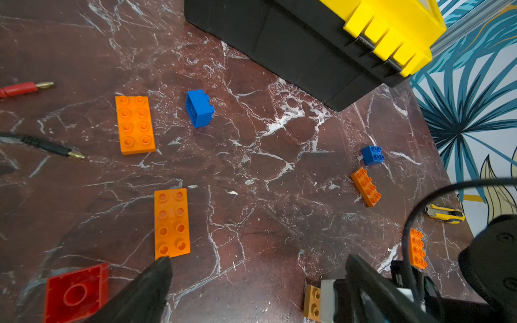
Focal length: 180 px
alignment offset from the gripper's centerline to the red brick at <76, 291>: left by 0.143 m, then down by 0.062 m
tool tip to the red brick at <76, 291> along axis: 0.021 m
